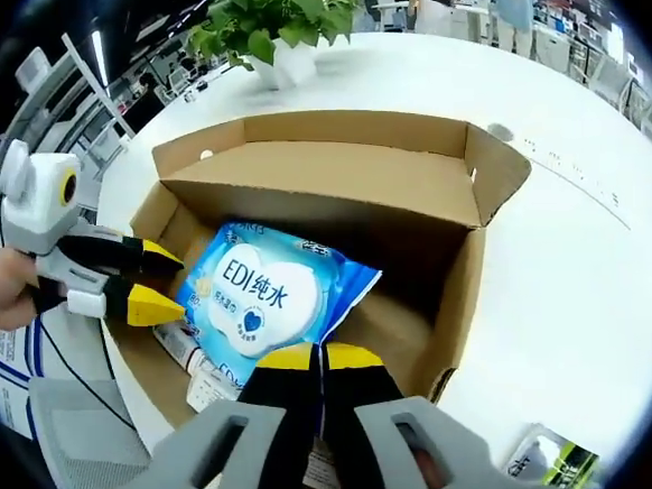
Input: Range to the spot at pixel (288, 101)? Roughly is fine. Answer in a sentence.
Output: I'd say 40 cm.
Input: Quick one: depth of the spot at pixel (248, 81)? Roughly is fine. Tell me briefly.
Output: Close to 60 cm.
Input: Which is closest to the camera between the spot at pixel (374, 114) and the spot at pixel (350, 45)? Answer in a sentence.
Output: It looks like the spot at pixel (374, 114) is nearer.
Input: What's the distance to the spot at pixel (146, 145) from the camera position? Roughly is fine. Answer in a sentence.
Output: It's roughly 68 cm from the lens.
